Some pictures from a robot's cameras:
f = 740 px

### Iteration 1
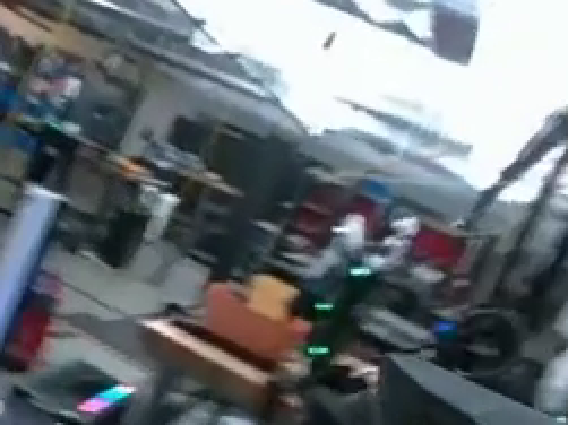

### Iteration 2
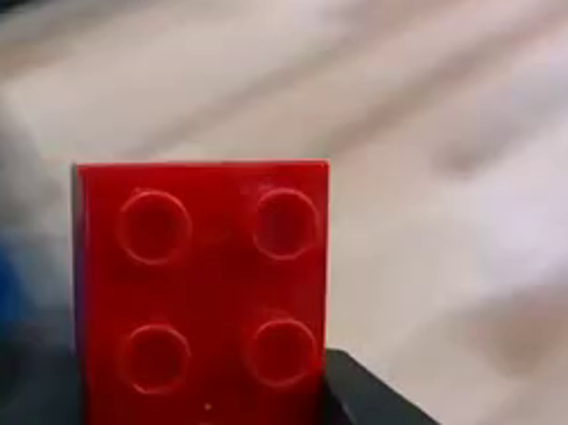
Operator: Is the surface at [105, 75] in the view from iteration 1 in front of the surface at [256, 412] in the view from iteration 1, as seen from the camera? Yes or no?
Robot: no
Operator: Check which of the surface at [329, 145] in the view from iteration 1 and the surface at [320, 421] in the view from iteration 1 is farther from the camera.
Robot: the surface at [329, 145] in the view from iteration 1
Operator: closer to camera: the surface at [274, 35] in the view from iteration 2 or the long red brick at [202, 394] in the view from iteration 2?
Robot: the long red brick at [202, 394] in the view from iteration 2
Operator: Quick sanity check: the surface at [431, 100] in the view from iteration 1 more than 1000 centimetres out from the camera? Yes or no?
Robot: no
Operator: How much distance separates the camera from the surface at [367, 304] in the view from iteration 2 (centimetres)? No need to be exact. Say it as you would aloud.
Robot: thirty-six centimetres
